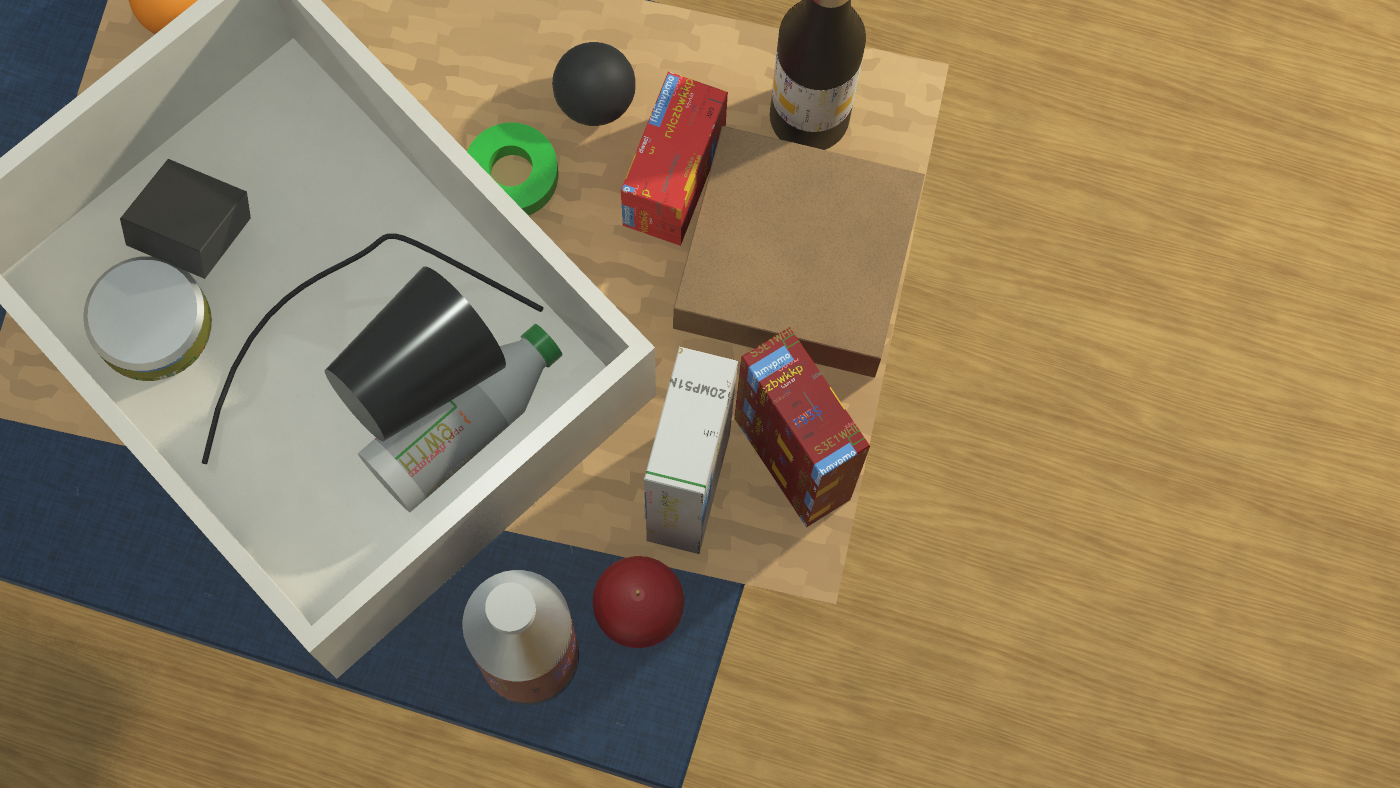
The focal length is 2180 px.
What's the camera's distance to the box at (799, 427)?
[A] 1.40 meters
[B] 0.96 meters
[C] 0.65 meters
A
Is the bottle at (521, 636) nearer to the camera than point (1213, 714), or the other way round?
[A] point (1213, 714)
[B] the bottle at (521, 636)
B
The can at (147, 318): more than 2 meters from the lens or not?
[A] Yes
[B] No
B
